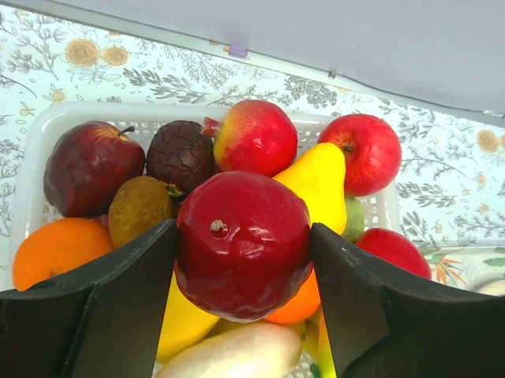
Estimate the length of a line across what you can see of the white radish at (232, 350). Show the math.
Actual span ≈ 9.2 cm
Endpoints: (185, 350), (301, 350)
Span in pixels = 301 − 185 = 116 px
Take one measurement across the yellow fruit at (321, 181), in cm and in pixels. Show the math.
Actual span ≈ 5.6 cm
Endpoints: (301, 156), (345, 211)
Span in pixels = √((345 − 301)² + (211 − 156)²) = 70 px
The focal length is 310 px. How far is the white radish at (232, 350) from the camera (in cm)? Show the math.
Depth = focal length × actual span / span in pixels = 310 × 9.2 / 116 = 24.6 cm
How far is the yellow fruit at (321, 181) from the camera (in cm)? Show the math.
Depth = focal length × actual span / span in pixels = 310 × 5.6 / 70 = 24.8 cm
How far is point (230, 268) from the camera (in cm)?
12.8
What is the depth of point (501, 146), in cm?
49.4
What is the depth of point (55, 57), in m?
0.383
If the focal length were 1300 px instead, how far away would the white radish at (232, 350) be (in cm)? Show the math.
Depth = focal length × actual span / span in pixels = 1300 × 9.2 / 116 = 103.1 cm
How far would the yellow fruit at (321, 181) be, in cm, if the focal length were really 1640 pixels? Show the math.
Depth = focal length × actual span / span in pixels = 1640 × 5.6 / 70 = 131.2 cm
